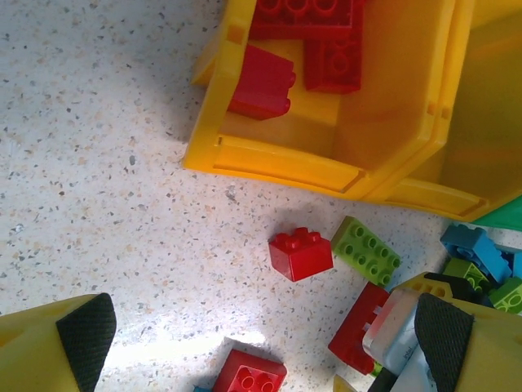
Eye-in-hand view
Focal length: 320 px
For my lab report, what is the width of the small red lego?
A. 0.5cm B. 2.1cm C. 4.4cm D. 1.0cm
C. 4.4cm

